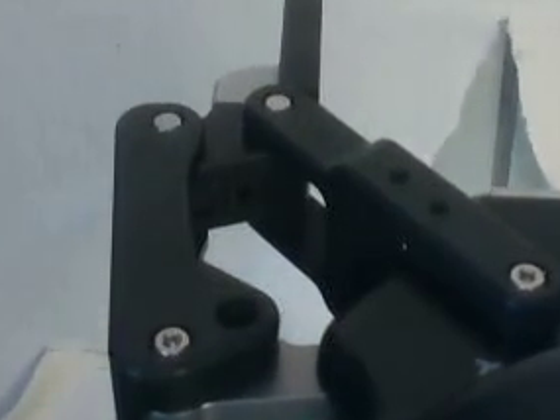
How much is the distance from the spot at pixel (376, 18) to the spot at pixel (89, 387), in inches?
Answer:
approx. 11.7 inches
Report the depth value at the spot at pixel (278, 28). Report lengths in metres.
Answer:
approx. 0.530 metres
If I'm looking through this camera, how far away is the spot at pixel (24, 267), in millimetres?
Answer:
approx. 640 millimetres
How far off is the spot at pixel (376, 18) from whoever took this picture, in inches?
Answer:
approx. 20.7 inches
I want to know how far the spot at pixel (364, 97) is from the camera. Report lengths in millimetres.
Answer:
approx. 556 millimetres
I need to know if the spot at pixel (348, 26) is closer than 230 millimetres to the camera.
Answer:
no
